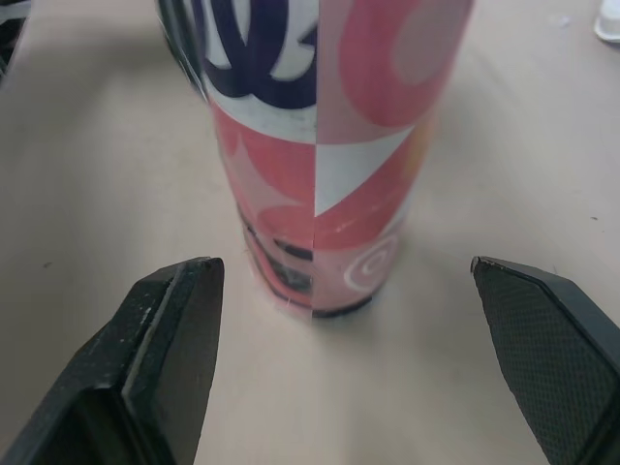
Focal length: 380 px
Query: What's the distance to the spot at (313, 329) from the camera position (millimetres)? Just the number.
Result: 158
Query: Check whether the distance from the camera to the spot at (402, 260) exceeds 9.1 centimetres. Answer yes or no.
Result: yes
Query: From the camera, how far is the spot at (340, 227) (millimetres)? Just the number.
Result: 109
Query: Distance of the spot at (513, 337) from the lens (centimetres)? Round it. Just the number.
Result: 8
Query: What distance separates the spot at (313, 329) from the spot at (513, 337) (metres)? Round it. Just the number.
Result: 0.09
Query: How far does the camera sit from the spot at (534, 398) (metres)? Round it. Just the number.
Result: 0.07
